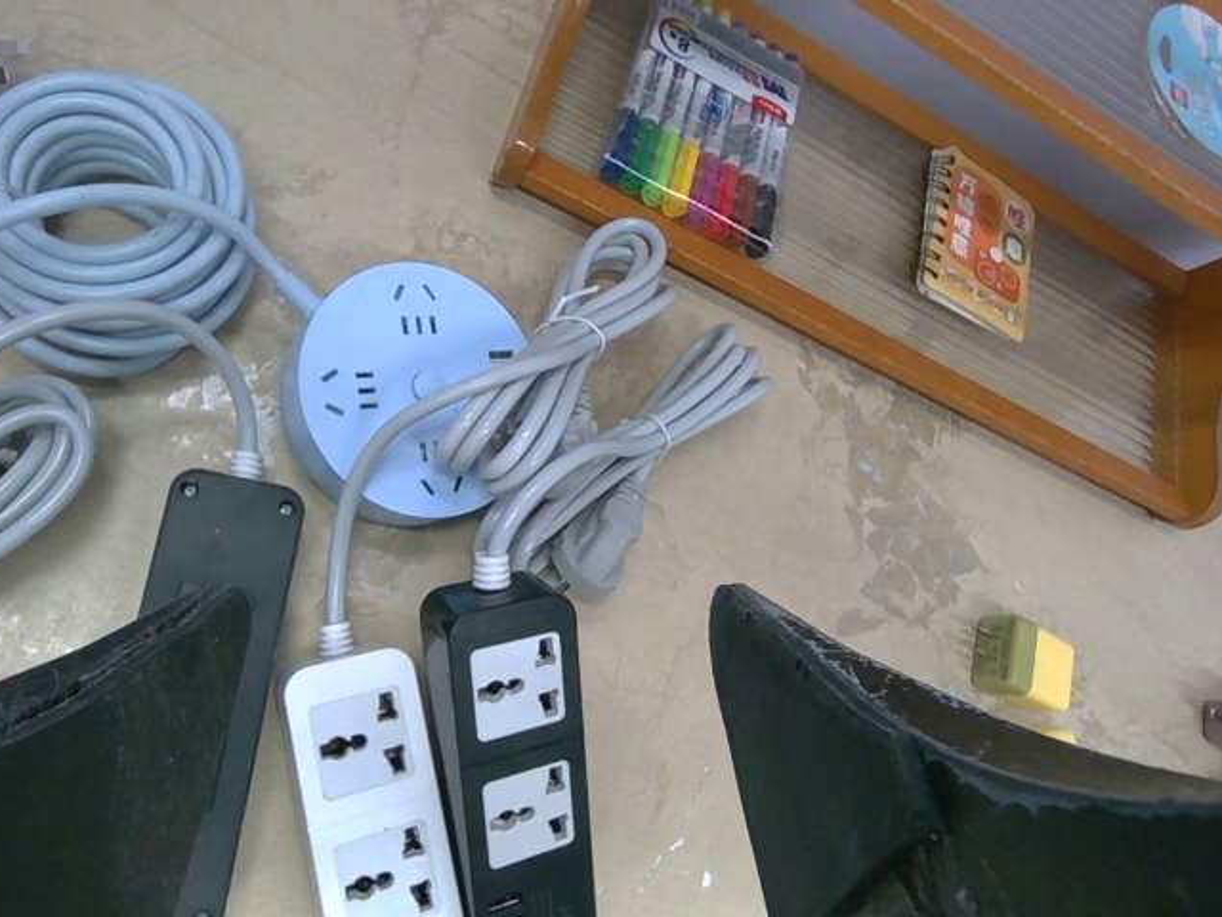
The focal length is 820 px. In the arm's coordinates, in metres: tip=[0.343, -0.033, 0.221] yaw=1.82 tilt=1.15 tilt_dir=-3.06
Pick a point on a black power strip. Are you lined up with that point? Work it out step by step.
Black power strip: at (518, 757)
Going straight down, the gripper lands at: (335, 659)
Offset right in the picture ≈ 0.062 m
Offset up in the picture ≈ -0.034 m
Picture right, in the arm's axes = (cos(yaw), sin(yaw)) = (cos(1.82), sin(1.82)) = (-0.247, 0.969)
Picture up, in the arm's axes = (-sin(yaw), cos(yaw)) = (-0.969, -0.247)
Move = offset right * picture right + offset up * picture up = 0.062 * (-0.247, 0.969) + (-0.034) * (-0.969, -0.247) = (0.018, 0.068) m
Goal = tip + move = (0.343, -0.033) + (0.018, 0.068) = (0.361, 0.035) m
Distance to move = sqrt(0.018^2 + 0.068^2) = 0.070 m
Lined up (within 0.02 m)? 0.070 >= 0.02, so no
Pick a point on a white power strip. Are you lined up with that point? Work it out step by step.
White power strip: at (356, 805)
Going straight down, the gripper lands at: (335, 659)
Offset right in the picture ≈ 0.011 m
Offset up in the picture ≈ -0.050 m
Picture right, in the arm's axes = (cos(yaw), sin(yaw)) = (cos(1.82), sin(1.82)) = (-0.247, 0.969)
Picture up, in the arm's axes = (-sin(yaw), cos(yaw)) = (-0.969, -0.247)
Move = offset right * picture right + offset up * picture up = 0.011 * (-0.247, 0.969) + (-0.050) * (-0.969, -0.247) = (0.046, 0.023) m
Goal = tip + move = (0.343, -0.033) + (0.046, 0.023) = (0.389, -0.010) m
Distance to move = sqrt(0.046^2 + 0.023^2) = 0.051 m
Lined up (within 0.02 m)? 0.051 >= 0.02, so no
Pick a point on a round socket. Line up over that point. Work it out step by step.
Round socket: at (394, 392)
Going straight down, the gripper lands at: (335, 659)
Offset right in the picture ≈ 0.016 m
Offset up in the picture ≈ 0.105 m
Picture right, in the arm's axes = (cos(yaw), sin(yaw)) = (cos(1.82), sin(1.82)) = (-0.247, 0.969)
Picture up, in the arm's axes = (-sin(yaw), cos(yaw)) = (-0.969, -0.247)
Move = offset right * picture right + offset up * picture up = 0.016 * (-0.247, 0.969) + 0.105 * (-0.969, -0.247) = (-0.106, -0.010) m
Goal = tip + move = (0.343, -0.033) + (-0.106, -0.010) = (0.237, -0.043) m
Distance to move = sqrt((-0.106)^2 + (-0.010)^2) = 0.106 m
Already lined up (within 0.02 m)? 0.106 >= 0.02, so no
